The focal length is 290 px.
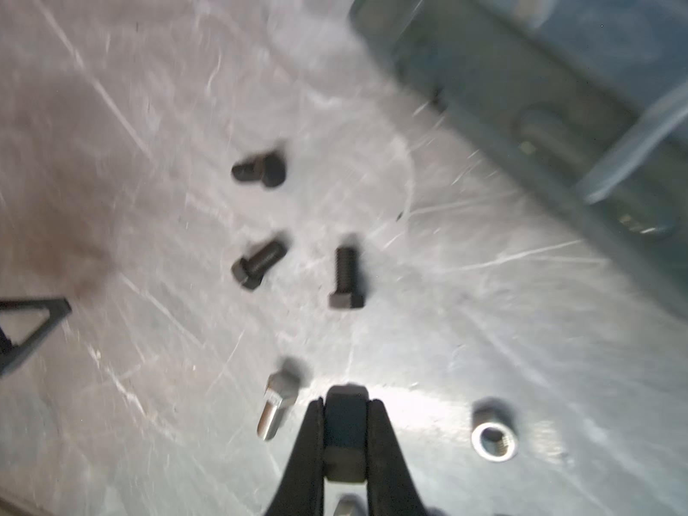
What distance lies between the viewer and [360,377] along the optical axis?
8.45 inches

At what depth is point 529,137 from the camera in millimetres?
164

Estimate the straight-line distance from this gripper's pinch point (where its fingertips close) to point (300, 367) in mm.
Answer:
145

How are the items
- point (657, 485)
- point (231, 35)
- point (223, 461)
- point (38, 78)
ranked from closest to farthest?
point (657, 485), point (231, 35), point (223, 461), point (38, 78)

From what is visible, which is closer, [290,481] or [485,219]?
[290,481]

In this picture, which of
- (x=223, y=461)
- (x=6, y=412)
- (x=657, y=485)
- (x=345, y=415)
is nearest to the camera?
(x=345, y=415)

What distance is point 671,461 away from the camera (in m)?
0.155

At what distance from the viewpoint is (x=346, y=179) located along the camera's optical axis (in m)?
0.210

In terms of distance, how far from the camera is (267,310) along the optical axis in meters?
0.240

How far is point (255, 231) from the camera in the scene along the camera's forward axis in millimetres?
240

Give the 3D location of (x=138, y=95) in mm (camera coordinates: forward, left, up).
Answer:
(279, 199, 148)

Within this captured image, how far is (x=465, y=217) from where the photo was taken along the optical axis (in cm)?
18.3

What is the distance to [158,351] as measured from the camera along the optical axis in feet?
0.939

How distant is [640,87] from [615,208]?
5.5 cm

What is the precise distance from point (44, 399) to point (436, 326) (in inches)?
18.63

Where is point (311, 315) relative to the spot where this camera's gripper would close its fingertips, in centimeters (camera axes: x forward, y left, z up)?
(13.1, 2.5, 0.6)

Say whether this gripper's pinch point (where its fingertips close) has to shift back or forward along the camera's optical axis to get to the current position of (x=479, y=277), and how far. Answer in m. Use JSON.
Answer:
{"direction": "forward", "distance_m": 0.087}

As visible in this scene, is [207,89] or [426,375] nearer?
[426,375]

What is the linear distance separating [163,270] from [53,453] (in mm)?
288

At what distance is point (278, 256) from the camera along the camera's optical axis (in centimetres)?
22.1

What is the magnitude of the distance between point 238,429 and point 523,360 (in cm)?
23.2

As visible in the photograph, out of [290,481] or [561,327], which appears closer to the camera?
[290,481]

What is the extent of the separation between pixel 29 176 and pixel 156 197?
0.213 meters

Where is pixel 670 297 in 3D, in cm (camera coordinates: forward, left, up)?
(15.0, -17.0, -1.9)

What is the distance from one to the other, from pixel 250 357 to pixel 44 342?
0.300 metres

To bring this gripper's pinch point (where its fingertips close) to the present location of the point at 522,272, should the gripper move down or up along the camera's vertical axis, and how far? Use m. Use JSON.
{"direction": "up", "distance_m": 0.040}

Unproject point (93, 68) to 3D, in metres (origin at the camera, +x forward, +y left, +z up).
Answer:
(0.300, 0.261, 0.186)
